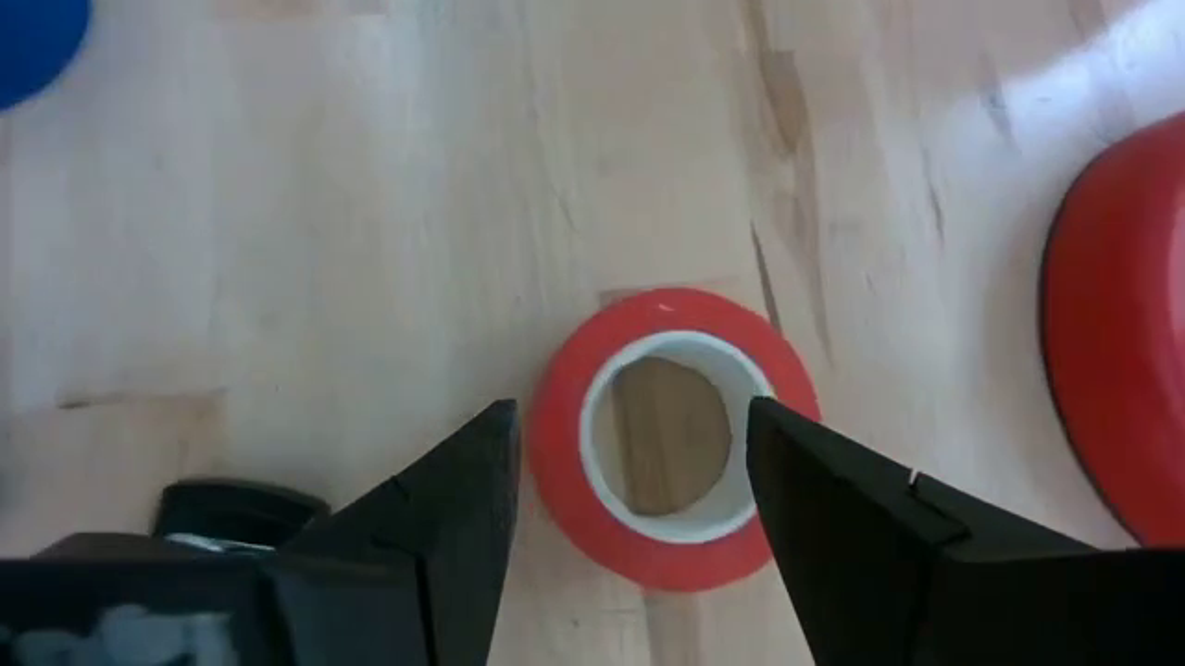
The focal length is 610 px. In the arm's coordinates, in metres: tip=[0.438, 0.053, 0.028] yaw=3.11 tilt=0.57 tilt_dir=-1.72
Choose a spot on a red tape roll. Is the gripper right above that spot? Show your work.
Red tape roll: at (671, 439)
Where the gripper would land: (620, 438)
Offset right in the picture ≈ 0.012 m
Offset up in the picture ≈ -0.001 m
Picture right, in the arm's axes = (cos(yaw), sin(yaw)) = (cos(3.11), sin(3.11)) = (-1.000, 0.032)
Picture up, in the arm's axes = (-sin(yaw), cos(yaw)) = (-0.032, -1.000)
Move = offset right · picture right + offset up · picture up = 0.012 · (-1.000, 0.032) + (-0.001) · (-0.032, -1.000) = (-0.012, 0.001) m
Target = tip + move = (0.438, 0.053) + (-0.012, 0.001) = (0.426, 0.054) m
Distance to move = √((-0.012)² + 0.001²) = 0.012 m
Lined up (within 0.02 m)? 0.012 < 0.02, so yes
